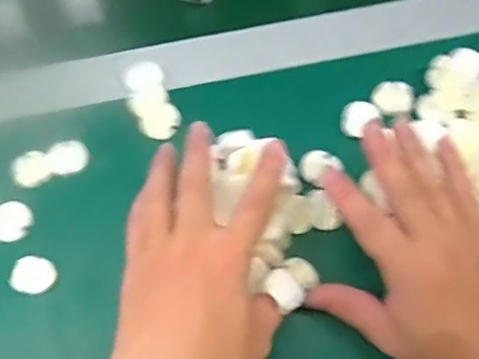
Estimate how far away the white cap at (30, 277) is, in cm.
39.5
